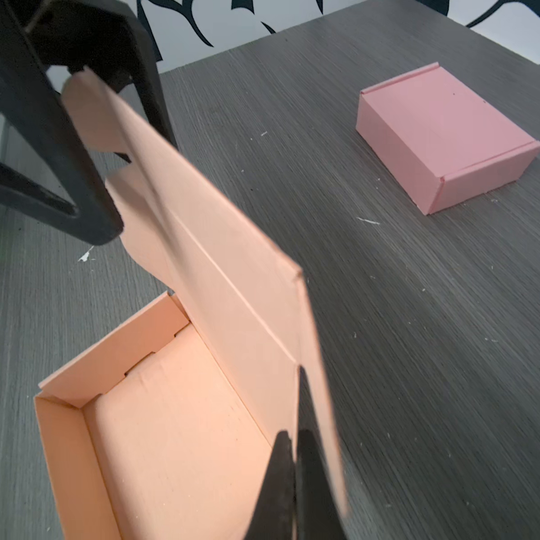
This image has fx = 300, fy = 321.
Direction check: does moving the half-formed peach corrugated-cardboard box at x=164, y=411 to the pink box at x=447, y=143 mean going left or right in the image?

Right.

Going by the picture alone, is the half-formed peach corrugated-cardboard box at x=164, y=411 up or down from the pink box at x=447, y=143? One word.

Down.

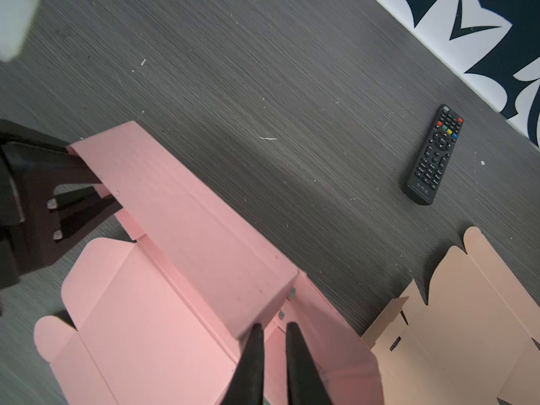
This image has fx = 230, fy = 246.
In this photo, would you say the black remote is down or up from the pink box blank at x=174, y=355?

Up.

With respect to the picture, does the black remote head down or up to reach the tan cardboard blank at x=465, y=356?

Down.

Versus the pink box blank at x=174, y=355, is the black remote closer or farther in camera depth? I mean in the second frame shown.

Farther.

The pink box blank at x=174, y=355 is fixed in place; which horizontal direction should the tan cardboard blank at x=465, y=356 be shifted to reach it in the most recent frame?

Left.

